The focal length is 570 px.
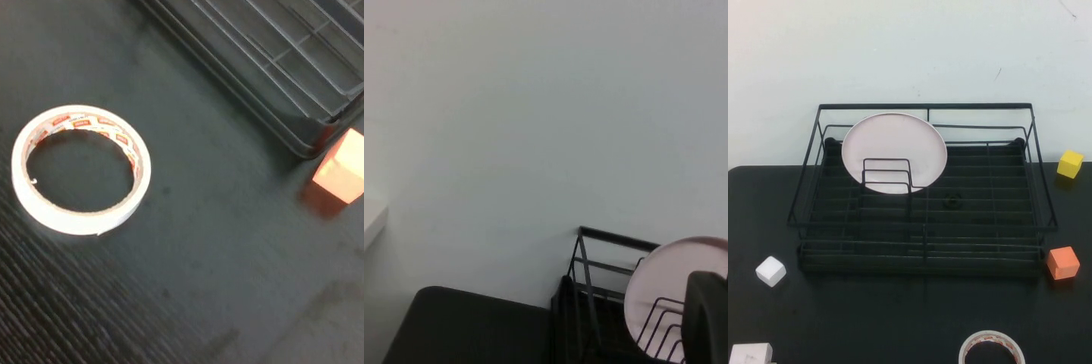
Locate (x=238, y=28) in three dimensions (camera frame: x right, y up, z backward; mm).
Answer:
(50, 136, -504)

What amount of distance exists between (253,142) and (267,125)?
2.3cm

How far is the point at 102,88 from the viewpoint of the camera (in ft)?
1.469

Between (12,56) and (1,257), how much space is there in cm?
16.1

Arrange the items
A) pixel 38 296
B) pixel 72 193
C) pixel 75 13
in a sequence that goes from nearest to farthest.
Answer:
pixel 38 296, pixel 72 193, pixel 75 13

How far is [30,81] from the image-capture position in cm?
43.2

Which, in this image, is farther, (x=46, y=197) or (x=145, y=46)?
(x=145, y=46)

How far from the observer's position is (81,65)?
0.452 meters

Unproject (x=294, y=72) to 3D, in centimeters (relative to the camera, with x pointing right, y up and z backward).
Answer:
(9.8, 9.6, -50.0)

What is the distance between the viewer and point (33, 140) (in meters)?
0.400

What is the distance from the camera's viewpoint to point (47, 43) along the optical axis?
452mm

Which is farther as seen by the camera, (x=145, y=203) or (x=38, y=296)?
(x=145, y=203)

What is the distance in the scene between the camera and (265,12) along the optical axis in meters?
0.528

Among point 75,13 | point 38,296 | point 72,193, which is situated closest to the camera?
point 38,296

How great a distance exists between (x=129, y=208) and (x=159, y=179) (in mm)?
45

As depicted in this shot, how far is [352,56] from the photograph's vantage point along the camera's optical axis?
53.5cm

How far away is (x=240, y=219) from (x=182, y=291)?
0.249 feet

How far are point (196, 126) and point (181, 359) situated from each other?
0.182m

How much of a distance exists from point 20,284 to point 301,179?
23.4cm

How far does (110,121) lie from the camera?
417 millimetres

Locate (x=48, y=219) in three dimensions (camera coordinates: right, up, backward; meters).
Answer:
(-0.087, -0.024, -0.375)

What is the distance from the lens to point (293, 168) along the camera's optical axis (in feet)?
1.534
